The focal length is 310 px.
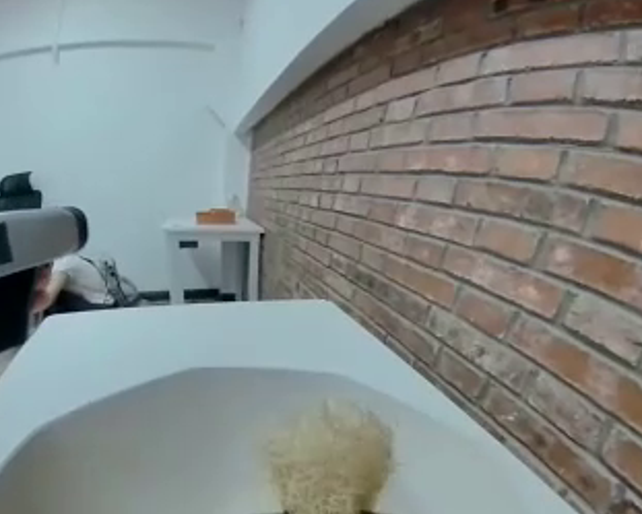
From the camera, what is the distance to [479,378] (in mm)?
457

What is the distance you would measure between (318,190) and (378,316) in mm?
608

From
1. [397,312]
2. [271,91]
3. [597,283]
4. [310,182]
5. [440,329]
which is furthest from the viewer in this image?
[271,91]

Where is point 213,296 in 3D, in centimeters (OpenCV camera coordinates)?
(-102.0, 33.8, 289.4)

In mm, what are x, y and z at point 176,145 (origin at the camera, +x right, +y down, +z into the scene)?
(-1176, -975, 2569)

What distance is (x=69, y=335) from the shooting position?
1.546 feet

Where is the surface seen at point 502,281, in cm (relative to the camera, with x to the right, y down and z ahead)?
(28.0, 2.5, 45.0)

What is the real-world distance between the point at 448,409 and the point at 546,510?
0.604 ft

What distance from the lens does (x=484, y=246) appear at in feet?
1.61

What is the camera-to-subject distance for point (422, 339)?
23.92 inches

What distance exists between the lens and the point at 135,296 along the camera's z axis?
6.217ft

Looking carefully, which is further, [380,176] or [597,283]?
[380,176]

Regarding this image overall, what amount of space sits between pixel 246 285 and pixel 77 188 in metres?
1.67

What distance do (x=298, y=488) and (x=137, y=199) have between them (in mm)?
2946

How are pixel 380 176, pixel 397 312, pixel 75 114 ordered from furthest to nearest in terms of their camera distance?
pixel 75 114 → pixel 380 176 → pixel 397 312

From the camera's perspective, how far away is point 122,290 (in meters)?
1.78

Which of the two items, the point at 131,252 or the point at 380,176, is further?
the point at 131,252

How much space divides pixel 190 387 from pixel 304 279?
108.6 centimetres

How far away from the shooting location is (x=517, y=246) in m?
0.43

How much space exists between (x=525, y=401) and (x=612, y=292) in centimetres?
19.7

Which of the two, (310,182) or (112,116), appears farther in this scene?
(112,116)

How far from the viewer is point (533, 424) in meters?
0.35

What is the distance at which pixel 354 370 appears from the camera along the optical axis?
448 mm
